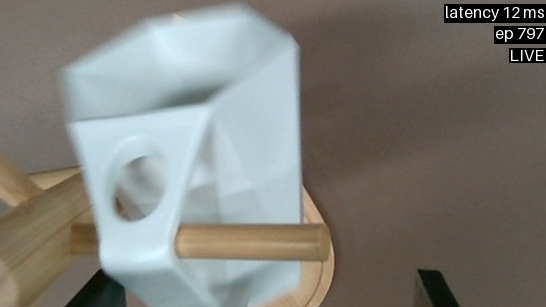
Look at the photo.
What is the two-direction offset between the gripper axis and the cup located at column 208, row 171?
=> Shift 0.017 metres left and 0.046 metres up.
